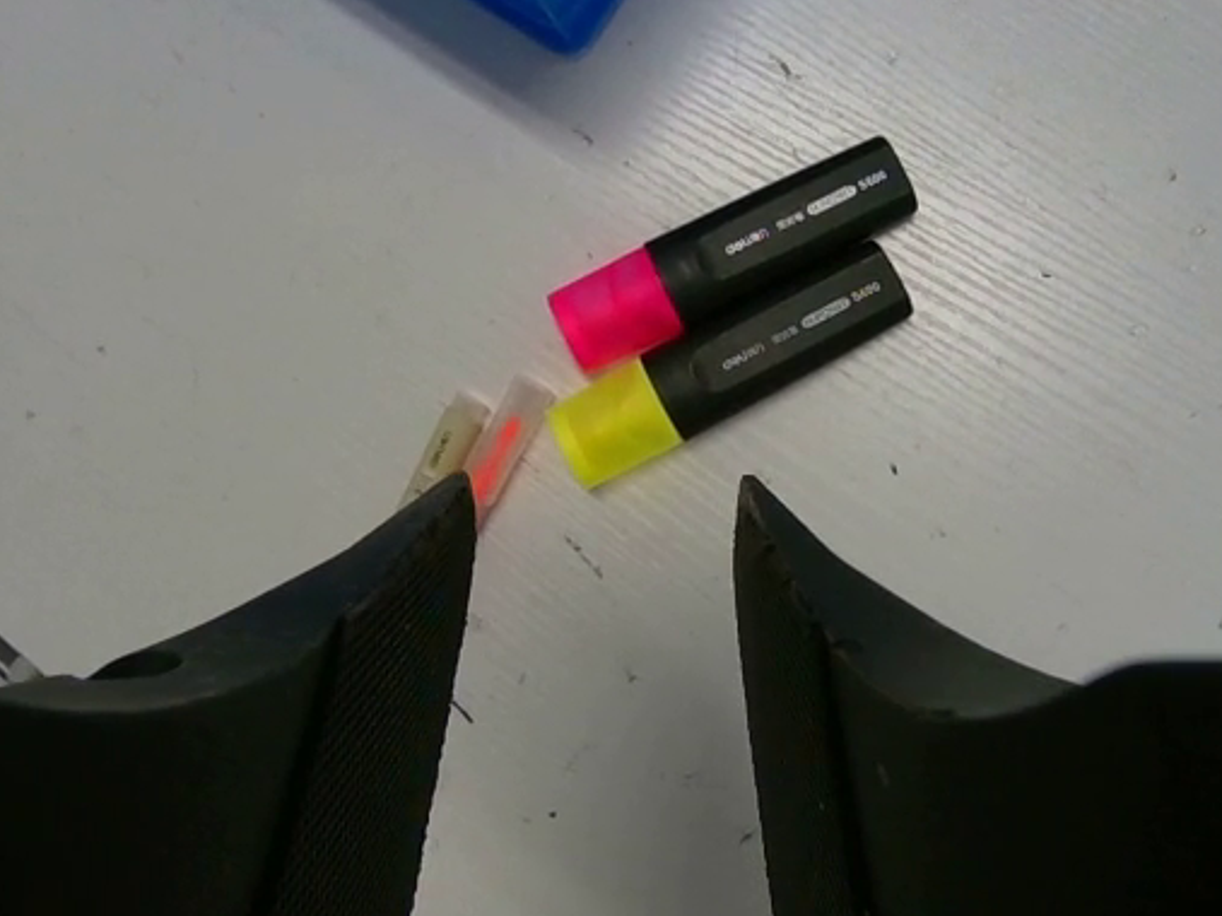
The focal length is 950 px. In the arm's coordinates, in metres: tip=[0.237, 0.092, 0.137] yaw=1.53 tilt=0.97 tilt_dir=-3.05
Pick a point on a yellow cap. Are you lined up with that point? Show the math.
Yellow cap: at (611, 427)
Where the gripper would land, going straight down: (702, 480)
Gap right in the image ≈ -0.024 m
Gap up in the image ≈ 0.014 m
Image right, in the arm's axes = (cos(yaw), sin(yaw)) = (cos(1.53), sin(1.53)) = (0.041, 0.999)
Image up, in the arm's axes = (-sin(yaw), cos(yaw)) = (-0.999, 0.041)
Move = gap right · image right + gap up · image up = -0.024 · (0.041, 0.999) + 0.014 · (-0.999, 0.041) = (-0.015, -0.023) m
Goal = tip + move = (0.237, 0.092) + (-0.015, -0.023) = (0.222, 0.069) m
Length of the move = √((-0.015)² + (-0.023)²) = 0.027 m
Lined up (within 0.02 m)? 0.027 ≥ 0.02, so no
